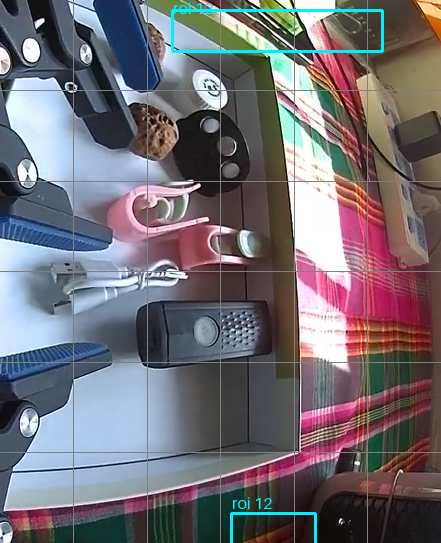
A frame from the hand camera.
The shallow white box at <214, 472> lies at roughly 13.7 cm from the camera.
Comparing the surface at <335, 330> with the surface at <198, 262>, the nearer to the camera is the surface at <198, 262>.
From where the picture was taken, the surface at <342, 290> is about 29.1 cm away.
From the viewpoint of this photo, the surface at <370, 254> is 34.7 cm away.
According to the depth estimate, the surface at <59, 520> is 11.9 cm from the camera.
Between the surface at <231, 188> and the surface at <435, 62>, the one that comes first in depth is the surface at <231, 188>.
